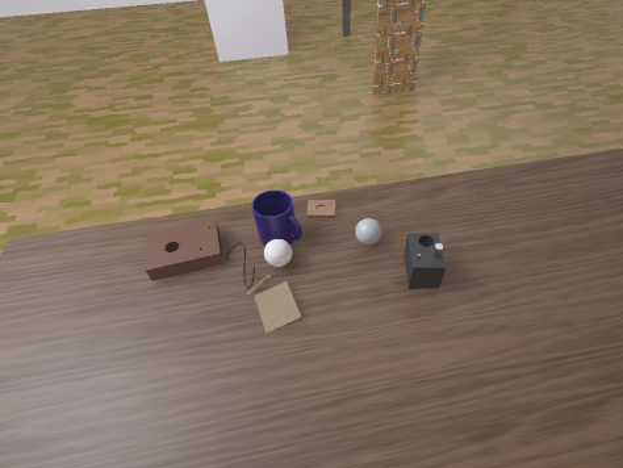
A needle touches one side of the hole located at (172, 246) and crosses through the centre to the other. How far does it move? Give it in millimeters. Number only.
29
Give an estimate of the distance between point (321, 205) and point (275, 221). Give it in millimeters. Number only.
171
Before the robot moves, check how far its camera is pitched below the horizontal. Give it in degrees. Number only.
46
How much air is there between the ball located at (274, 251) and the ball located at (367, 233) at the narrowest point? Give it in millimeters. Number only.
139
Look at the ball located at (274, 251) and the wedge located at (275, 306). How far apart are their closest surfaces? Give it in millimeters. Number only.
37
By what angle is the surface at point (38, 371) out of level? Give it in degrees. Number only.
0
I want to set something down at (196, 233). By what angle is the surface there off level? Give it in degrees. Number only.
0
